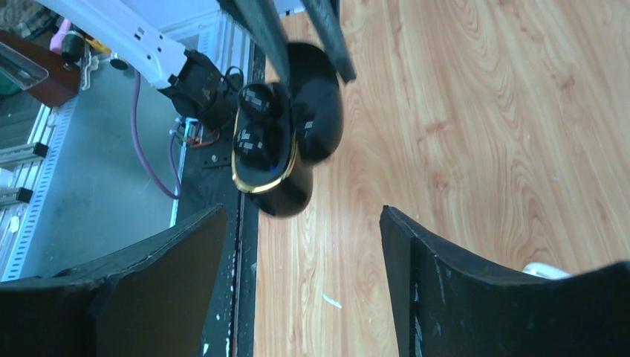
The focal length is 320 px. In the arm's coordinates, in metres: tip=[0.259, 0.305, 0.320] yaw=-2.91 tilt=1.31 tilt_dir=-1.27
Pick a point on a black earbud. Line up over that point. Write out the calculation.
Black earbud: at (256, 144)
Spot straight below the gripper: (299, 215)
Gap right in the picture: about 0.005 m, after correcting for the viewing angle (in raw pixels, the point is left of the landing spot)
Gap up in the picture: about 0.004 m
Picture right, in the arm's axes = (cos(yaw), sin(yaw)) = (cos(-2.91), sin(-2.91)) = (-0.973, -0.230)
Picture up, in the arm's axes = (-sin(yaw), cos(yaw)) = (0.230, -0.973)
Move = gap right * picture right + gap up * picture up = 0.005 * (-0.973, -0.230) + 0.004 * (0.230, -0.973) = (-0.004, -0.005) m
Target = tip + move = (0.259, 0.305) + (-0.004, -0.005) = (0.255, 0.300) m
Length of the move = sqrt((-0.004)^2 + (-0.005)^2) = 0.006 m
Already lined up (within 0.02 m)? 0.006 < 0.02, so yes
